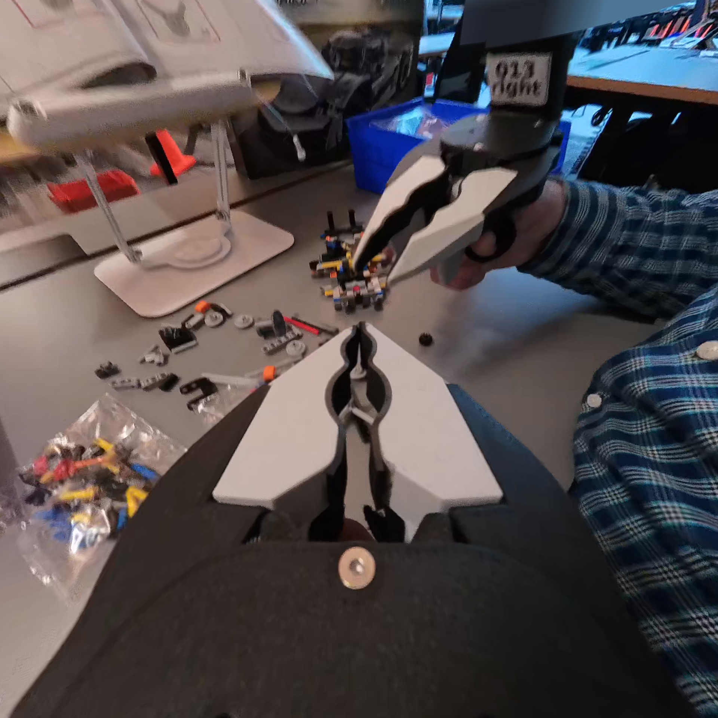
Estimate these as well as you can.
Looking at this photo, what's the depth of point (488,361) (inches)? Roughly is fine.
11

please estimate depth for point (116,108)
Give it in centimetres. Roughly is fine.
25

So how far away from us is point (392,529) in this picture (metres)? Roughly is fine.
0.20

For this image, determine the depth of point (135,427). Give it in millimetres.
242

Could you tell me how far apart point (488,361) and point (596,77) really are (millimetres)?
1582

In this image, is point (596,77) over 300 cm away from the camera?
nope

